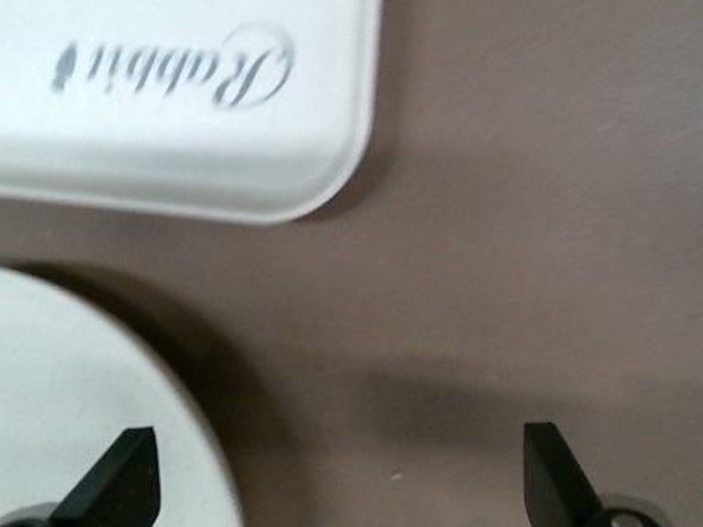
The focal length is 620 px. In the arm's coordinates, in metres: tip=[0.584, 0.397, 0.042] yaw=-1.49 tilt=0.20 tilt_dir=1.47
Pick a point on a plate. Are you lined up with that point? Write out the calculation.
Plate: pixel (2, 384)
Going straight down, the gripper lands at: (376, 376)
Error right in the picture ~ -0.144 m
Error up in the picture ~ -0.011 m
Picture right, in the arm's axes = (cos(yaw), sin(yaw)) = (cos(-1.49), sin(-1.49)) = (0.081, -0.997)
Picture up, in the arm's axes = (-sin(yaw), cos(yaw)) = (0.997, 0.081)
Move = error right * picture right + error up * picture up = -0.144 * (0.081, -0.997) + (-0.011) * (0.997, 0.081) = (-0.023, 0.143) m
Goal = tip + move = (0.584, 0.397) + (-0.023, 0.143) = (0.561, 0.540) m
Length of the move = sqrt((-0.023)**2 + 0.143**2) = 0.145 m
Lined up (within 0.02 m)? 0.145 >= 0.02, so no
